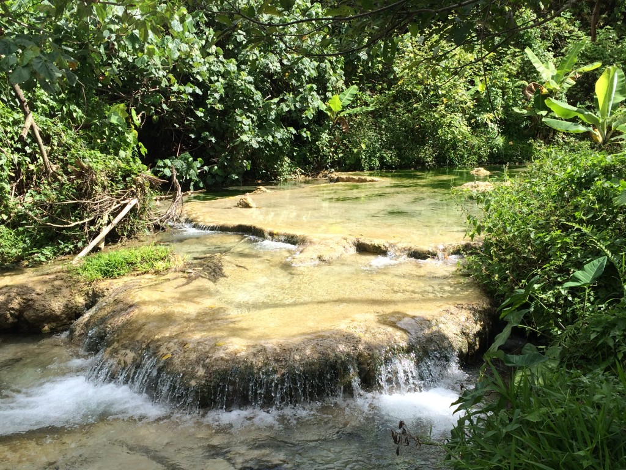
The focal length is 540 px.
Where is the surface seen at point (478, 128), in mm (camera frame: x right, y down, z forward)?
(5965, -3834, 19281)

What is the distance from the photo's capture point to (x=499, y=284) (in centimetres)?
538

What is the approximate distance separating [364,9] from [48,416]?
399cm

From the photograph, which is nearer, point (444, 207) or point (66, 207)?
point (66, 207)

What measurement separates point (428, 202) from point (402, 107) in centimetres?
850

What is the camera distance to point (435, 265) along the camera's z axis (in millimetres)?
6773

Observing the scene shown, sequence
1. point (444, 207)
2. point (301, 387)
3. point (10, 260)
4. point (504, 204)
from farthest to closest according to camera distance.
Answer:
point (444, 207) → point (10, 260) → point (504, 204) → point (301, 387)

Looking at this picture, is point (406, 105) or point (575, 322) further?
point (406, 105)

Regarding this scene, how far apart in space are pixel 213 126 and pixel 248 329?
9.98m

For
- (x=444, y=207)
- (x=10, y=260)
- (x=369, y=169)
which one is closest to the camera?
(x=10, y=260)

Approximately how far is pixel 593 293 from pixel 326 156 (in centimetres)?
1367

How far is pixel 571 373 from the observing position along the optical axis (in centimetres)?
331

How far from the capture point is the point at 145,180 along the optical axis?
855 cm

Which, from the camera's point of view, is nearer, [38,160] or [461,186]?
[38,160]

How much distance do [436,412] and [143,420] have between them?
2365 millimetres

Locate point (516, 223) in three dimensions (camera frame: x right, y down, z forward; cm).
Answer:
(200, -11, 527)

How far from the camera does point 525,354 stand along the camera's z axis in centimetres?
317

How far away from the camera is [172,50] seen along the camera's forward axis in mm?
9914

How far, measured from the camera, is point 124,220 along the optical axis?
8500mm

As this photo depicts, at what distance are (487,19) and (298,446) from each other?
3.06 metres

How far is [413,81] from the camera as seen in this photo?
17750 mm

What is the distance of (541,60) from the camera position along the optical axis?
19.3m

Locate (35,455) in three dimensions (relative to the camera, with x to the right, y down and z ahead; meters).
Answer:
(-2.01, 1.59, 3.89)
